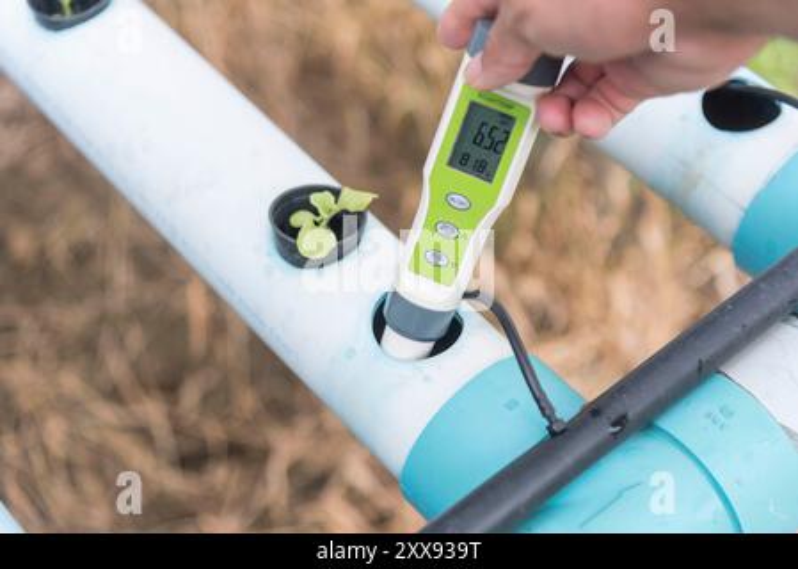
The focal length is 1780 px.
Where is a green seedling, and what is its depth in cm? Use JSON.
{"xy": [320, 221], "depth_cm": 94.7}
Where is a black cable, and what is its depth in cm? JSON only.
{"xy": [523, 363], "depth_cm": 86.2}
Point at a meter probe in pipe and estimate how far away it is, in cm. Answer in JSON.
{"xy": [461, 198], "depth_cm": 84.7}
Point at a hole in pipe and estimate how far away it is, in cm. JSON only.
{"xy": [438, 345], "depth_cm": 91.2}
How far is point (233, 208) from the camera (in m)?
0.957
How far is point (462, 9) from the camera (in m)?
0.800
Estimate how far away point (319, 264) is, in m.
0.940
